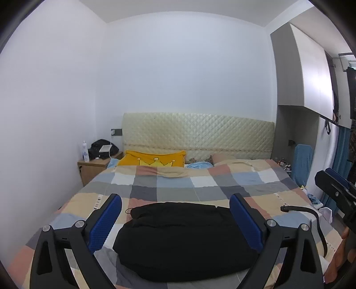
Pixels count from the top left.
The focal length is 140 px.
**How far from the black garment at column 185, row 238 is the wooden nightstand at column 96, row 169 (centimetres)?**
120.8

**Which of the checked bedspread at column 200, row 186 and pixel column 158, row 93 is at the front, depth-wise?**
checked bedspread at column 200, row 186

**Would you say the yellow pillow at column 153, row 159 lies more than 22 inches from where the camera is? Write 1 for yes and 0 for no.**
1

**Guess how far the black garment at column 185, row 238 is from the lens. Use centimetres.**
36.6

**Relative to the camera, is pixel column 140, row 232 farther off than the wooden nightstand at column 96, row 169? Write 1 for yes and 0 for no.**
0

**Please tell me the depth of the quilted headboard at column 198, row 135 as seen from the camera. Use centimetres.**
138.1

